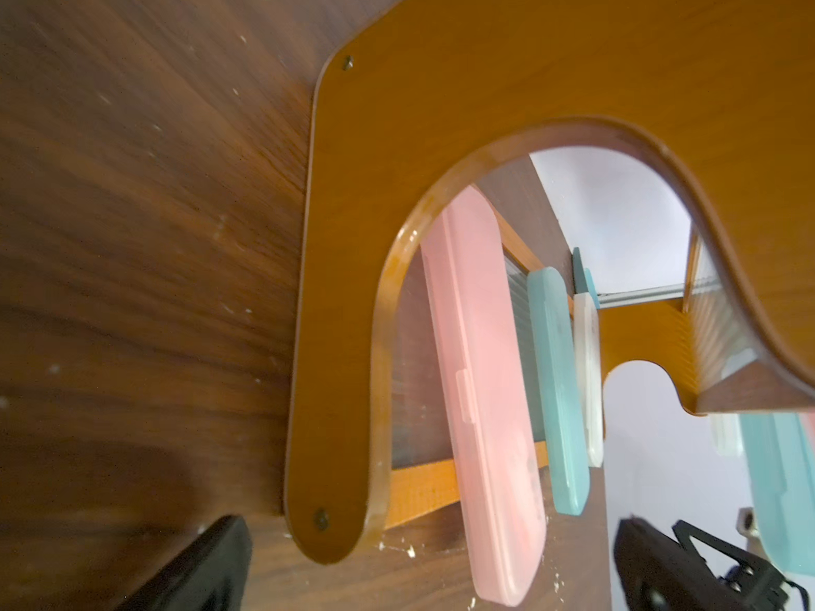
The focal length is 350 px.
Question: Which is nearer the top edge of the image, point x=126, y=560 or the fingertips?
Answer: The fingertips are closer to the top edge than point x=126, y=560.

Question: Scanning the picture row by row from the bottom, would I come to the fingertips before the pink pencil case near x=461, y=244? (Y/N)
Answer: Y.

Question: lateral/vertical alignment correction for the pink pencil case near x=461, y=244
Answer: The sideways and vertical offset from the gripper's axis to the pink pencil case near x=461, y=244 is 1.0 centimetres to the right and 3.8 centimetres up.

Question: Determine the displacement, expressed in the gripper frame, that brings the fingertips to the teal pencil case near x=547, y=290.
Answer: In the end effector's own frame, reaching the teal pencil case near x=547, y=290 takes a move of 10.2 centimetres to the right, 3.6 centimetres down and 25.5 centimetres forward.

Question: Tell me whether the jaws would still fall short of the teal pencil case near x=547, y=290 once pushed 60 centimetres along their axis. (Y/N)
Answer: N

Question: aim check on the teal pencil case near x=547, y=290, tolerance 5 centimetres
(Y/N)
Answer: N

